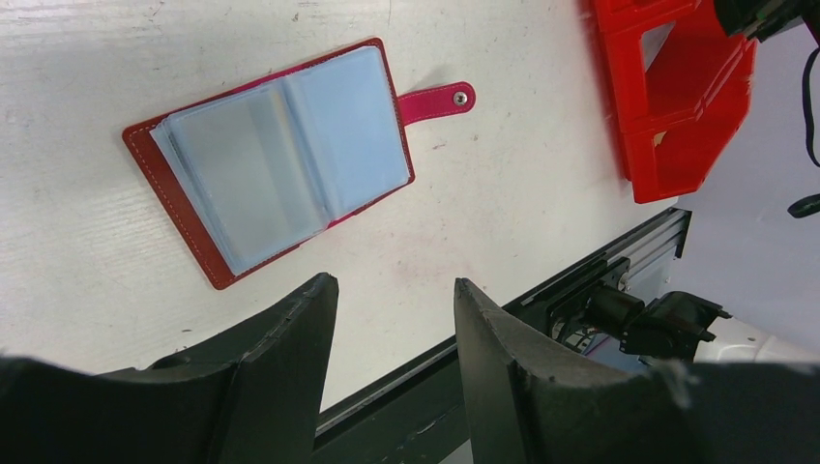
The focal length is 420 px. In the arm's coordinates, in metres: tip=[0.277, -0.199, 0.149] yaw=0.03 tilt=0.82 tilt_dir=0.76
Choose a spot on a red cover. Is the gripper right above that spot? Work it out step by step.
Red cover: at (431, 103)
Going straight down, the gripper lands at: (255, 197)
Gap right in the picture ~ 0.127 m
Gap up in the picture ~ 0.049 m
Picture right, in the arm's axes = (cos(yaw), sin(yaw)) = (cos(0.03), sin(0.03)) = (1.000, 0.030)
Picture up, in the arm's axes = (-sin(yaw), cos(yaw)) = (-0.030, 1.000)
Move = gap right * picture right + gap up * picture up = 0.127 * (1.000, 0.030) + 0.049 * (-0.030, 1.000) = (0.126, 0.053) m
New position = tip + move = (0.277, -0.199) + (0.126, 0.053) = (0.403, -0.146) m
Length of the move = sqrt(0.126**2 + 0.053**2) = 0.137 m
Lined up (within 0.02 m)? 0.137 >= 0.02, so no
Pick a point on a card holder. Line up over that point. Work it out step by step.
Card holder: at (278, 157)
Going straight down, the gripper lands at: (255, 197)
Gap right in the picture ~ 0.017 m
Gap up in the picture ~ 0.023 m
Picture right, in the arm's axes = (cos(yaw), sin(yaw)) = (cos(0.03), sin(0.03)) = (1.000, 0.030)
Picture up, in the arm's axes = (-sin(yaw), cos(yaw)) = (-0.030, 1.000)
Move = gap right * picture right + gap up * picture up = 0.017 * (1.000, 0.030) + 0.023 * (-0.030, 1.000) = (0.016, 0.024) m
New position = tip + move = (0.277, -0.199) + (0.016, 0.024) = (0.293, -0.175) m
Length of the move = sqrt(0.016**2 + 0.024**2) = 0.029 m
Lined up before the move (within 0.02 m)? 0.029 >= 0.02, so no
